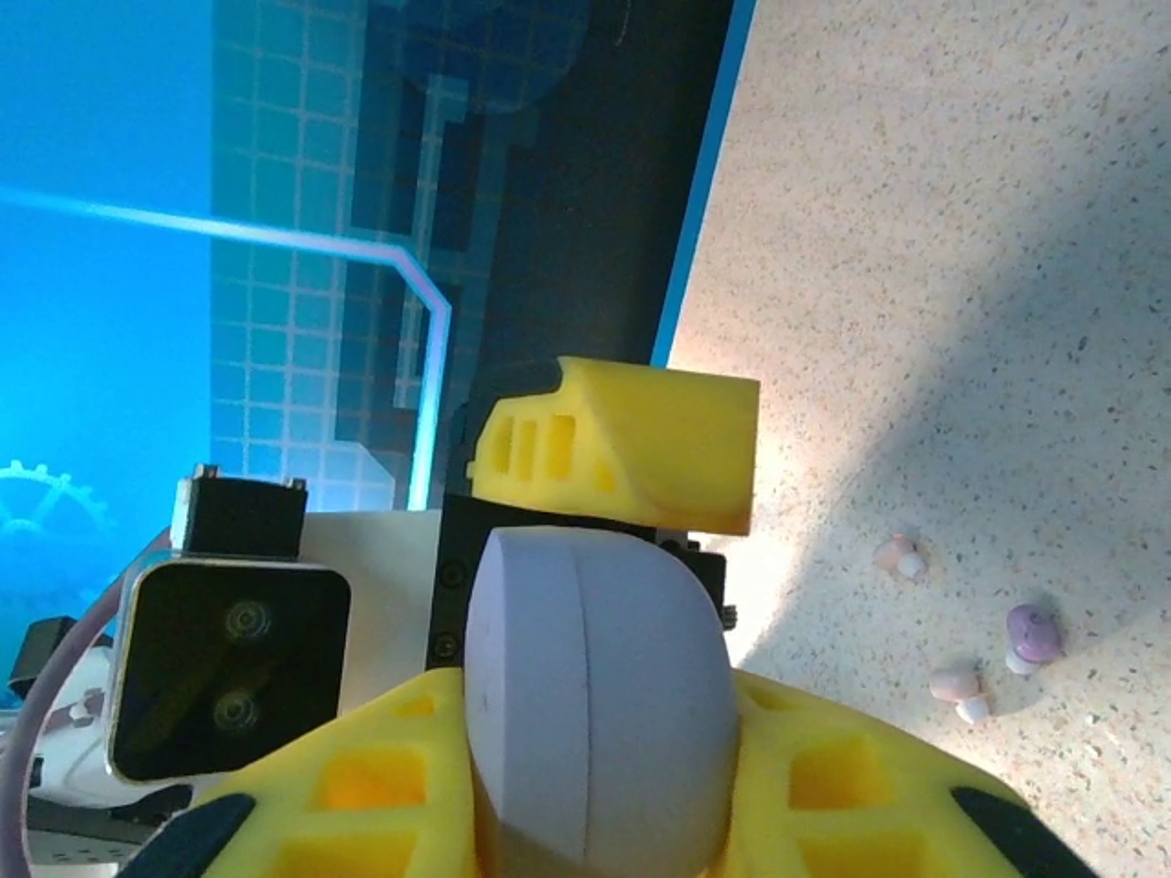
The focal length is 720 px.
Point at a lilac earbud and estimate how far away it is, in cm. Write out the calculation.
Location: (1034, 635)
Endpoints: (1033, 606), (1033, 672)
Apparent size = 672 - 606 = 66 px
Physical size ~ 2.7 cm
Depth = focal length * physical size / apparent size = 720 * 2.7 / 66 = 29.5 cm
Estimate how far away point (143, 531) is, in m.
0.684
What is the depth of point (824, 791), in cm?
7.0
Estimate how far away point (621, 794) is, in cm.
6.3
